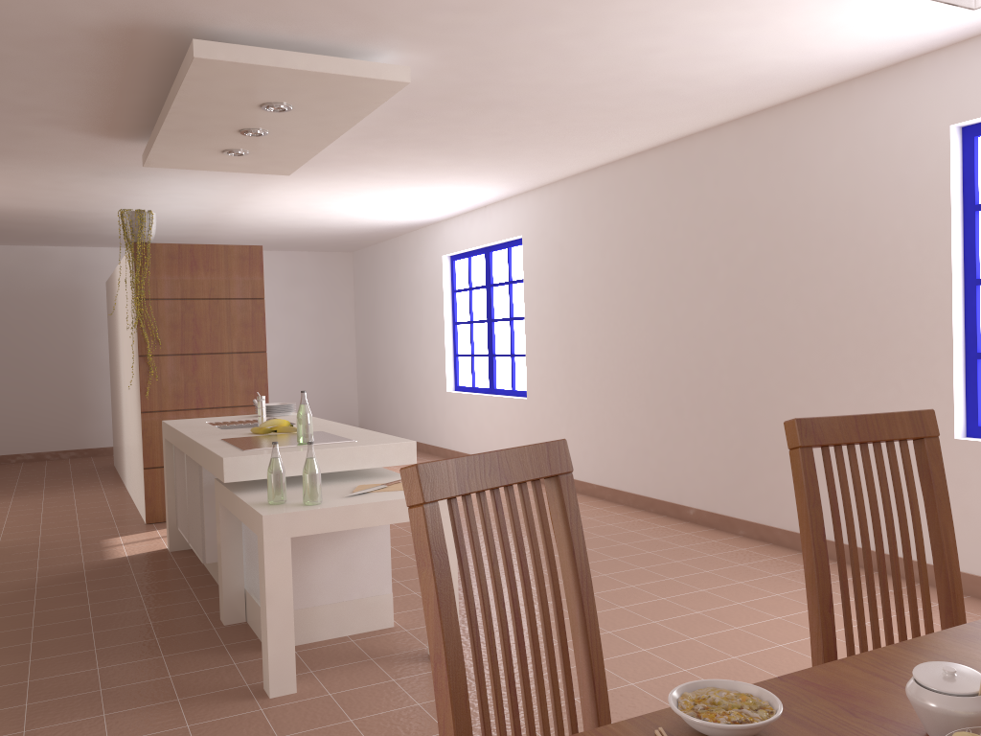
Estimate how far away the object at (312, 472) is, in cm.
313.8
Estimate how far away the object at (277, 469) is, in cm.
317.6
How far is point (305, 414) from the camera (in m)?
3.70
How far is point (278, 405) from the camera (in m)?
5.40
